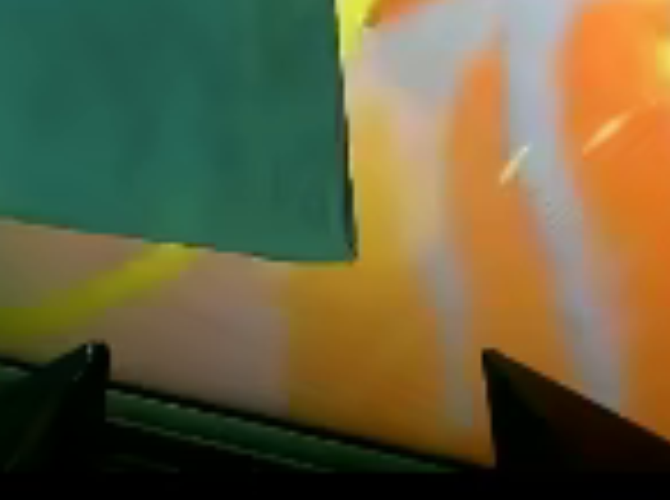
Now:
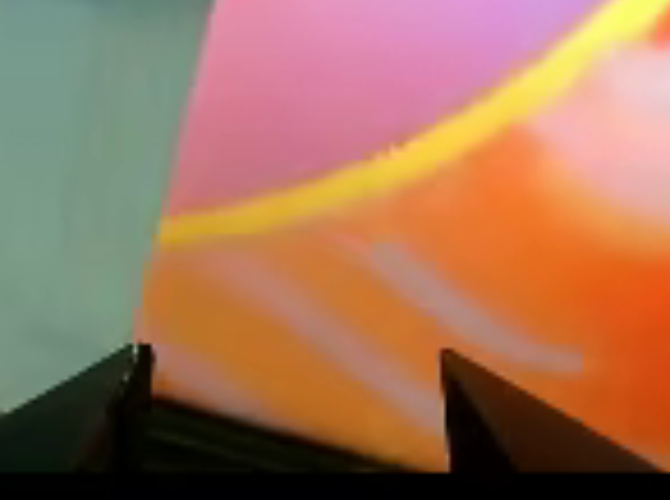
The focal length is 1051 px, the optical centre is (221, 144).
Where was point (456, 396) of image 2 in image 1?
on the gripper
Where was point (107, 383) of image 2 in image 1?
on the gripper
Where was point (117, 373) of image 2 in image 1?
on the gripper
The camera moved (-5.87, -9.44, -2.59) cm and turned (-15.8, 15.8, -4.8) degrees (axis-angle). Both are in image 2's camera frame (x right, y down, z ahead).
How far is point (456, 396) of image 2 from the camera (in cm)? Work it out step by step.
Match in image 1: it moves with the camera, so can't triangulate
Depth ≈ 17.8 cm
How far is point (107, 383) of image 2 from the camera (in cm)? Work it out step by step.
Match in image 1: it moves with the camera, so can't triangulate
Depth ≈ 17.2 cm
